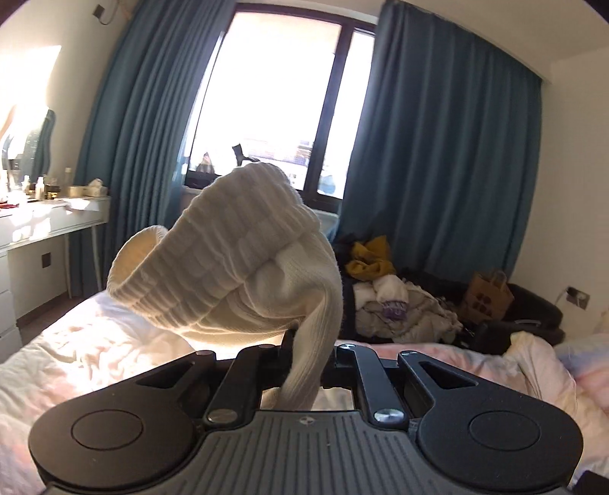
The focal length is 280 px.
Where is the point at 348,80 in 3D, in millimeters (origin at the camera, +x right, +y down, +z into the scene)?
(266, -1231, 1570)

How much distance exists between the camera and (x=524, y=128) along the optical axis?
1.436m

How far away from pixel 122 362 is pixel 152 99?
1671mm

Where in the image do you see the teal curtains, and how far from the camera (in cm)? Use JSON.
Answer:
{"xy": [438, 171], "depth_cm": 154.6}

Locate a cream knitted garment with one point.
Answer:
(244, 263)

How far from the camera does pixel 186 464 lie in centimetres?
4.2

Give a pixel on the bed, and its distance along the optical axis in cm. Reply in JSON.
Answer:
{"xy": [76, 354], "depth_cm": 37.4}

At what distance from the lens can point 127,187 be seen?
1.488m

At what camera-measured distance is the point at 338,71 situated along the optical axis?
5.093 ft

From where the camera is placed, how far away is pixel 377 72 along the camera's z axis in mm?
1338

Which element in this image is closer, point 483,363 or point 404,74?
point 483,363

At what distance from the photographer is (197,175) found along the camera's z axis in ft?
5.317

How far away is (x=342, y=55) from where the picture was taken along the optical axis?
59.95 inches

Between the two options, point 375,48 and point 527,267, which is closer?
point 375,48

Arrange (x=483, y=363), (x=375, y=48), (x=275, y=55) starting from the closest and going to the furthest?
(x=483, y=363), (x=375, y=48), (x=275, y=55)

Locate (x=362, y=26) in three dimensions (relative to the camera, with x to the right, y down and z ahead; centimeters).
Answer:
(38.8, -170.3, 144.7)

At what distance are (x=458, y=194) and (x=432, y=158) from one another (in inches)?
11.26

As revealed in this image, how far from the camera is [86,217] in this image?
3.986 ft

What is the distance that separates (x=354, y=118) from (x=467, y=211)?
37.75 inches

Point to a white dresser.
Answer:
(34, 236)

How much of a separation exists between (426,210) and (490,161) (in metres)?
0.633
